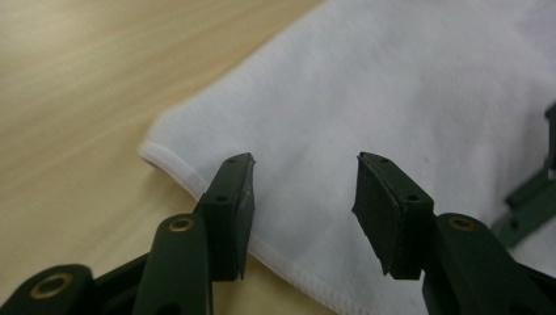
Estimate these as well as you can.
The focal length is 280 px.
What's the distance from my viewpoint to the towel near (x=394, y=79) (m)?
Depth: 0.197 m.
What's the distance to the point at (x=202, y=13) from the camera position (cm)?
It's 18.6 cm away.
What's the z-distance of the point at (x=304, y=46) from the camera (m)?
Approximately 0.185 m.
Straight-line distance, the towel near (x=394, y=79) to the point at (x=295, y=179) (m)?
Looks like 0.117 m.
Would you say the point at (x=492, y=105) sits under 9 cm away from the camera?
no
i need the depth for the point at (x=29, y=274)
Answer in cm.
The camera is 9.6 cm from the point at (x=29, y=274).
